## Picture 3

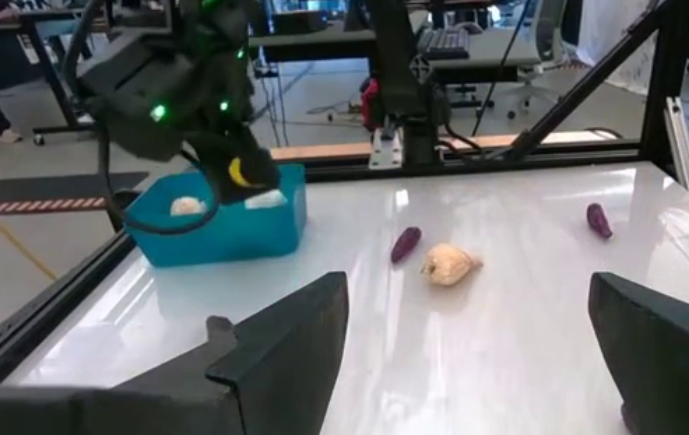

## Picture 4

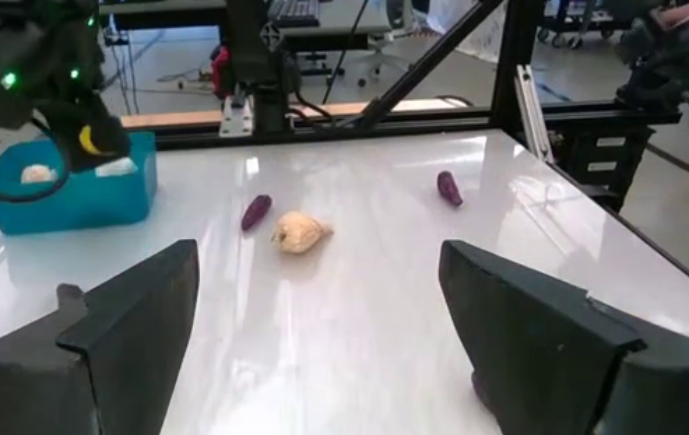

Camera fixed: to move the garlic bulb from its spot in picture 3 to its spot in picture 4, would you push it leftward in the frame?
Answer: yes
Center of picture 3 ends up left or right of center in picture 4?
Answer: left
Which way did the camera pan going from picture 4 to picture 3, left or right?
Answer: left
